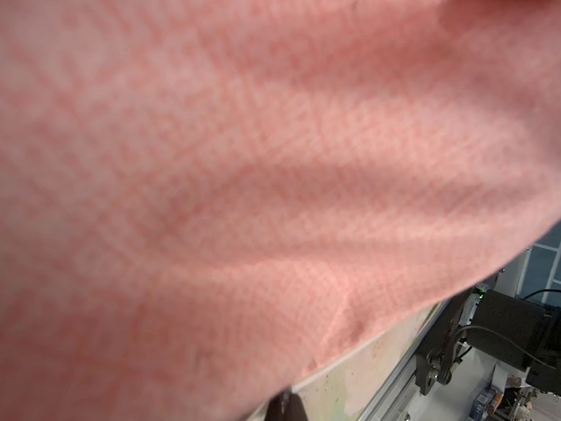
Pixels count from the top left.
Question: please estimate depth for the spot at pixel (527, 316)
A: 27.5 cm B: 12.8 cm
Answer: A: 27.5 cm

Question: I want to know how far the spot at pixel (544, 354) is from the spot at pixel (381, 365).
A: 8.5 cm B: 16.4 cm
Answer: B: 16.4 cm

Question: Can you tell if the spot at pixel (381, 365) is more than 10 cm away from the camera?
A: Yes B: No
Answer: A: Yes

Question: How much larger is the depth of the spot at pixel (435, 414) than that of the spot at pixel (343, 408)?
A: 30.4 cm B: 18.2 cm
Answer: B: 18.2 cm

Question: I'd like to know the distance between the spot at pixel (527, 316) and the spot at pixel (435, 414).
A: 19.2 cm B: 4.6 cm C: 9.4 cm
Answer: A: 19.2 cm

